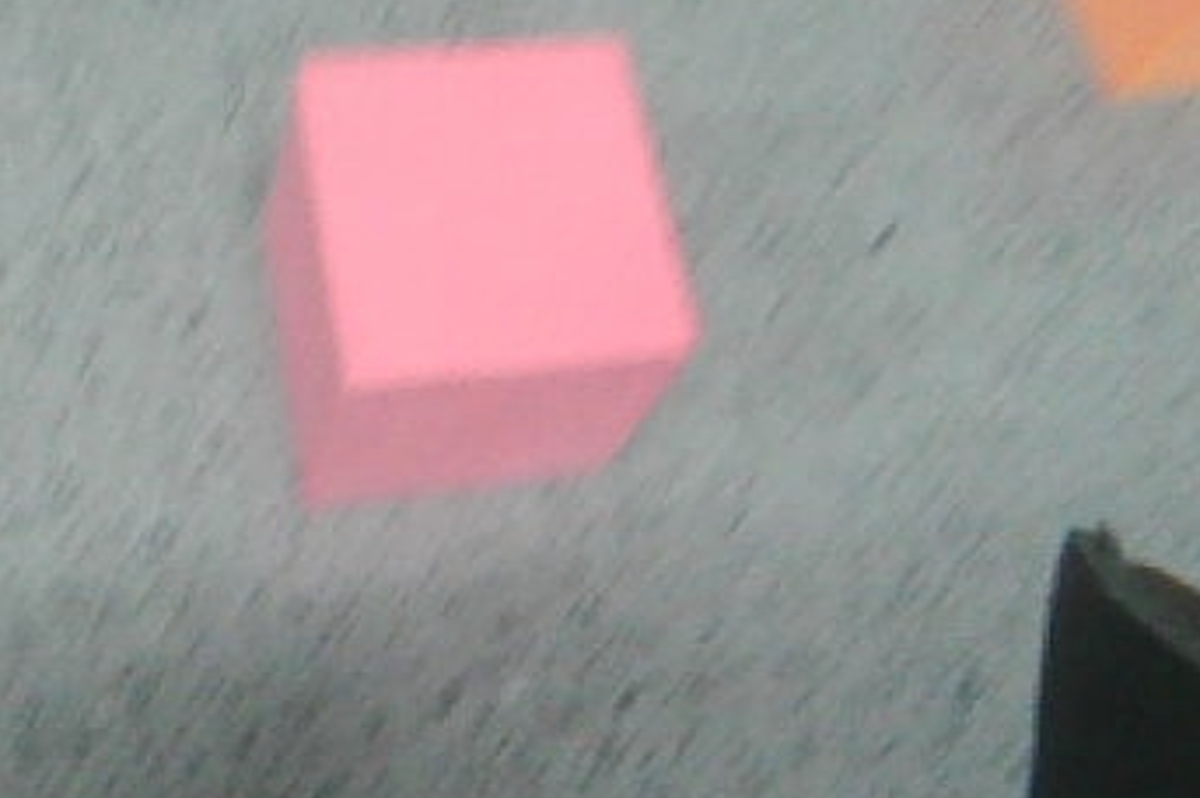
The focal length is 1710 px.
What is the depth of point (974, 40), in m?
0.396
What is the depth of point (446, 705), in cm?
30.5
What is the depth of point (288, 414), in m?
0.320
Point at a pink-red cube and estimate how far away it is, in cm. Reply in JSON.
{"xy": [488, 313], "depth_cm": 27.7}
